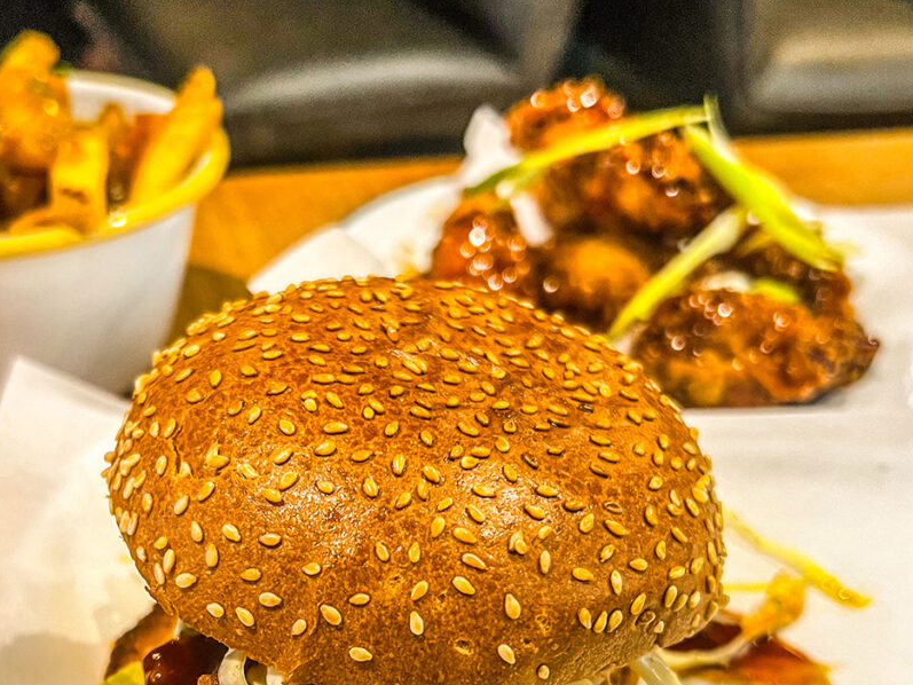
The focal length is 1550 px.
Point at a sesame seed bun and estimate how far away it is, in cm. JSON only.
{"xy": [416, 495], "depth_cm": 26.0}
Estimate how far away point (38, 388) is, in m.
0.38
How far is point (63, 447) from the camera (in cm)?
37.6
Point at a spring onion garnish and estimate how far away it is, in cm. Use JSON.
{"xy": [587, 144], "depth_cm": 46.0}
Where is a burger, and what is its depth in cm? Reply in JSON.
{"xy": [396, 626], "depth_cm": 25.7}
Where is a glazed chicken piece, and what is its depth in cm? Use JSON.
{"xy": [749, 348], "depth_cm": 41.9}
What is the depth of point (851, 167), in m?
0.55
